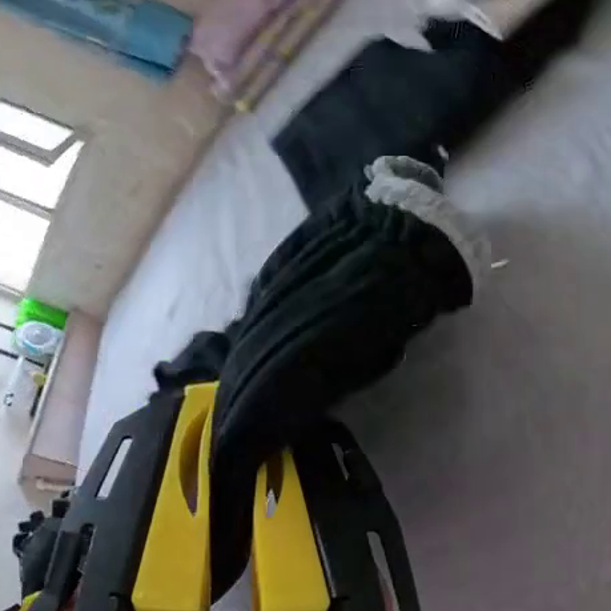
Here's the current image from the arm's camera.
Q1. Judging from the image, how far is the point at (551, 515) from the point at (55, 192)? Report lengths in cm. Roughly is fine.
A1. roughly 297 centimeters

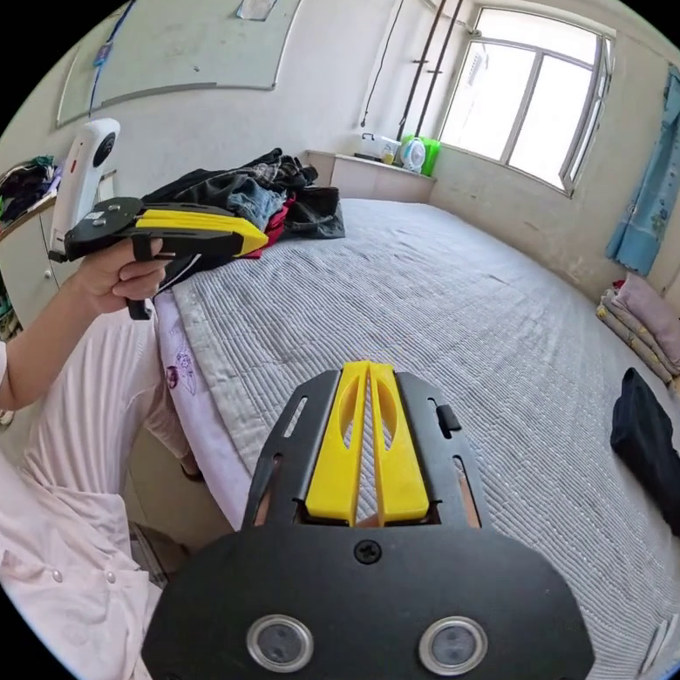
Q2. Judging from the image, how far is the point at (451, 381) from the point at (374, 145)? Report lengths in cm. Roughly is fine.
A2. roughly 231 centimeters

